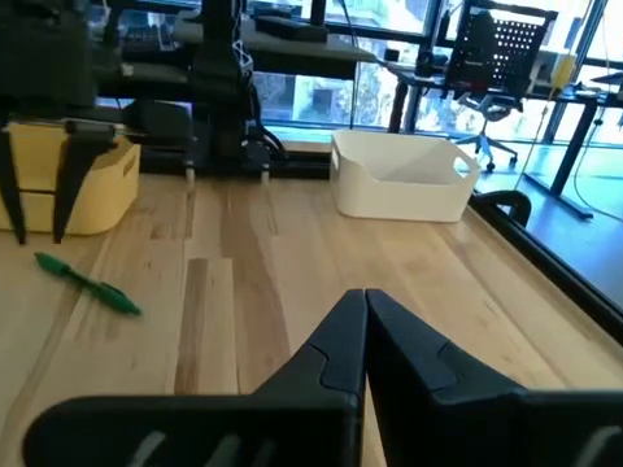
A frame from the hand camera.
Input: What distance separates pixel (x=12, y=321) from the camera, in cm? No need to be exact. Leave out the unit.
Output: 34
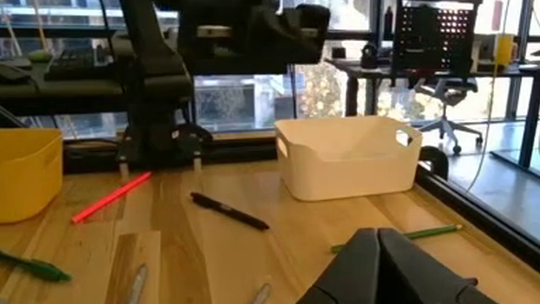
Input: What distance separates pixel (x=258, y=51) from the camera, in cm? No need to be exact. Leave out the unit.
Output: 51
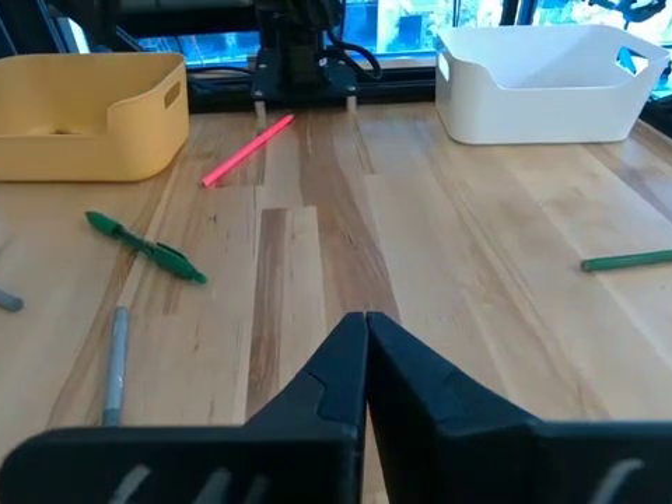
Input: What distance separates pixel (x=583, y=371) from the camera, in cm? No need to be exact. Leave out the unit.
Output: 24
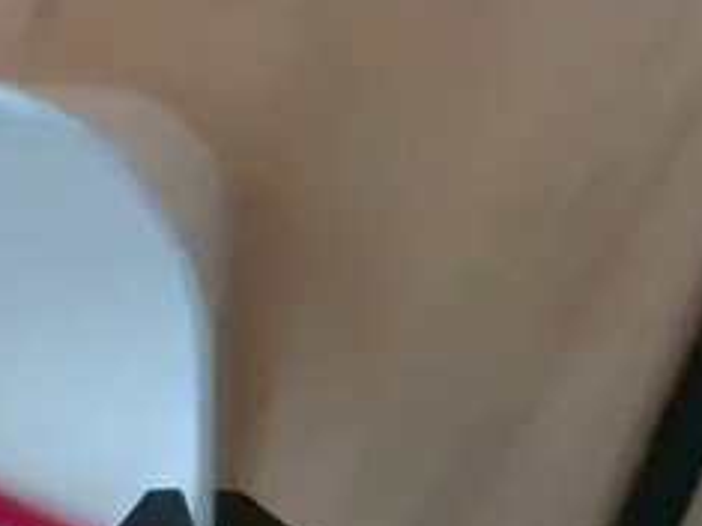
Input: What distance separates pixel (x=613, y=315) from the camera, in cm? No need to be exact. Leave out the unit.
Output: 19
